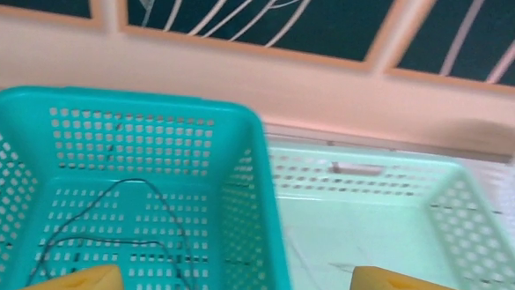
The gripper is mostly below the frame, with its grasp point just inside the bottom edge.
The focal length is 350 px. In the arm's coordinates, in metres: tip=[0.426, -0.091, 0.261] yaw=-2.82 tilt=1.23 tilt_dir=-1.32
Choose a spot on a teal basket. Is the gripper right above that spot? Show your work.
Teal basket: at (255, 206)
Going straight down, the gripper lands: below the image
Offset right in the image ≈ 0.048 m
Offset up in the image ≈ 0.138 m
Image right, in the arm's axes = (cos(yaw), sin(yaw)) = (cos(-2.82), sin(-2.82)) = (-0.949, -0.316)
Image up, in the arm's axes = (-sin(yaw), cos(yaw)) = (0.316, -0.949)
Move = offset right × image right + offset up × image up = 0.048 × (-0.949, -0.316) + 0.138 × (0.316, -0.949) = (-0.002, -0.146) m
Goal = tip + move = (0.426, -0.091) + (-0.002, -0.146) = (0.424, -0.237) m
Distance to move = √((-0.002)² + (-0.146)²) = 0.146 m
Lined up (within 0.02 m)? 0.146 ≥ 0.02, so no
